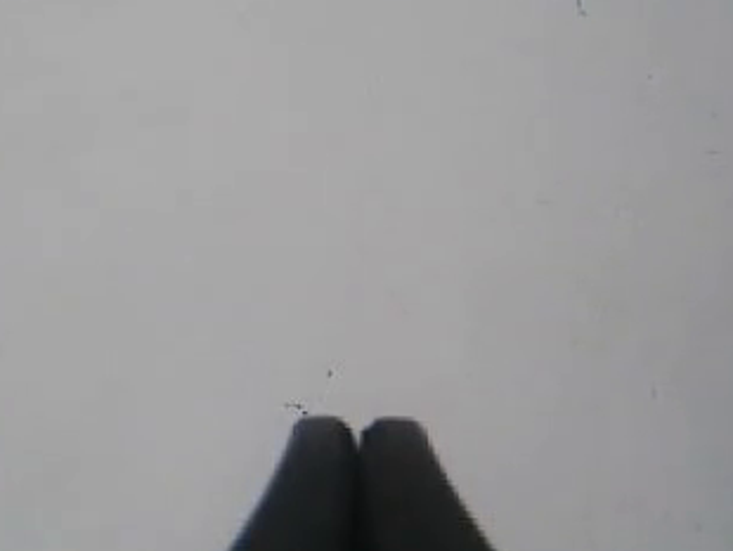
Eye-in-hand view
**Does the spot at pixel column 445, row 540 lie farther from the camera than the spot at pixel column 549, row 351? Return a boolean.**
false

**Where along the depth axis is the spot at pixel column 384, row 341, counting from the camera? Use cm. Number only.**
39.0

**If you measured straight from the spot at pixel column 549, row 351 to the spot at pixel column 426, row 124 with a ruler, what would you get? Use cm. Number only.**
11.5

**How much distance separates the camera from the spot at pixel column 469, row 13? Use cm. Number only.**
48.9

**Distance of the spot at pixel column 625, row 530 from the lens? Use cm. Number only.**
33.9

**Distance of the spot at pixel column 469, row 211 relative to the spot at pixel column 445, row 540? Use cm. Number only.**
33.3

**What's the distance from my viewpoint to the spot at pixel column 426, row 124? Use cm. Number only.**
45.1

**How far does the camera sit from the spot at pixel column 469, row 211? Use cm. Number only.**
42.1

